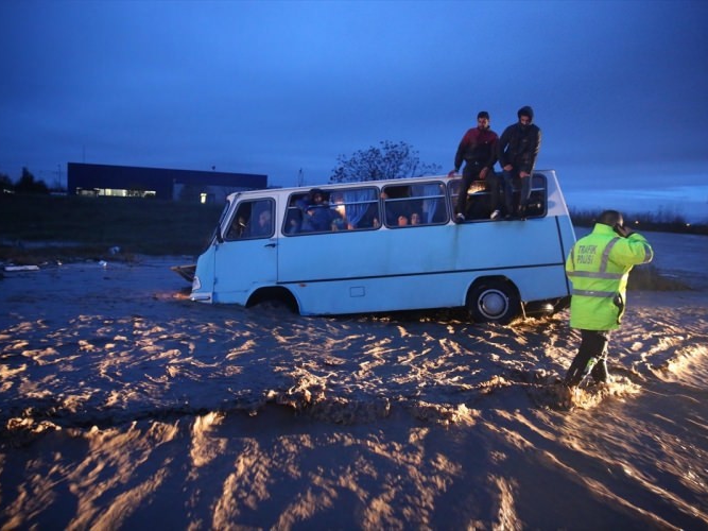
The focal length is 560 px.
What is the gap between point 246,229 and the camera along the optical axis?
9156 mm

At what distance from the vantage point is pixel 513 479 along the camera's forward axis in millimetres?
3914

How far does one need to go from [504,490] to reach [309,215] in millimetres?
6085

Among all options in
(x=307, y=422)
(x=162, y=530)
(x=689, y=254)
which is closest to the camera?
(x=162, y=530)

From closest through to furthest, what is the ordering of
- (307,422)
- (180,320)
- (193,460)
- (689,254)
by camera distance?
(193,460) < (307,422) < (180,320) < (689,254)

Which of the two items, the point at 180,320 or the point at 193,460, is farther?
the point at 180,320

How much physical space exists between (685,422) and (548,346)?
2637 mm

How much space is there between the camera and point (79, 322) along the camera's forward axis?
26.2ft

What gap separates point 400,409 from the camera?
4.90 metres

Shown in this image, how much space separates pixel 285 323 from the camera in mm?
8462

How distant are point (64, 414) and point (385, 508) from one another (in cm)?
262

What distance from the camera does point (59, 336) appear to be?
7016 millimetres

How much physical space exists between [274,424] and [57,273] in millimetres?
13332

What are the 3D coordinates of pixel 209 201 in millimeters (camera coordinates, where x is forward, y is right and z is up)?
(47983, -12348, 5498)

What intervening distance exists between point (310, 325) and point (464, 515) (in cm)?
514

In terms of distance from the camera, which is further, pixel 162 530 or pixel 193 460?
pixel 193 460

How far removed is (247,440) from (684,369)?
5635 mm

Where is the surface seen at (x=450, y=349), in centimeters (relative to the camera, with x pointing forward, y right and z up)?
(733, 127, -111)

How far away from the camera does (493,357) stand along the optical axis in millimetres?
6989

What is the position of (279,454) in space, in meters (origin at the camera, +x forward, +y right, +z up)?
(4.09, -0.54, -1.38)

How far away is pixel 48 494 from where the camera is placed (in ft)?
11.3

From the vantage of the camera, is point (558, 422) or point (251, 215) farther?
point (251, 215)

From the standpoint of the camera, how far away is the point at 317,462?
13.1 feet
